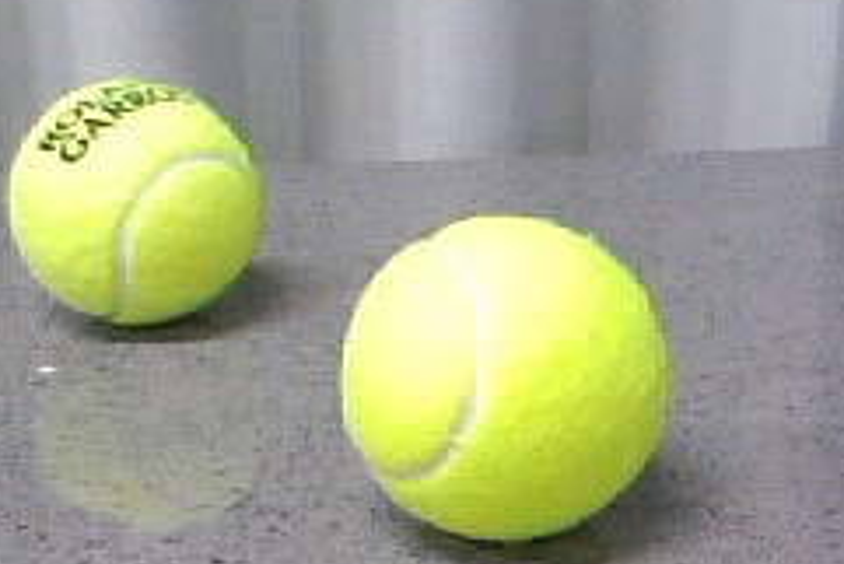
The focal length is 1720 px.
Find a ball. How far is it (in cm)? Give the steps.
Location: (509, 380)
Endpoints: (361, 450), (652, 304)
Size in pixels = √((652 - 361)² + (450 - 304)²) = 326 px
Real size ≈ 6.5 cm
Distance from the camera = focal length · real size / size in pixels = 1720 · 6.5 / 326 = 34.3 cm
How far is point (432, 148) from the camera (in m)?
0.655
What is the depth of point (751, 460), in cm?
39.1
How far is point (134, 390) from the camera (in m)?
0.437
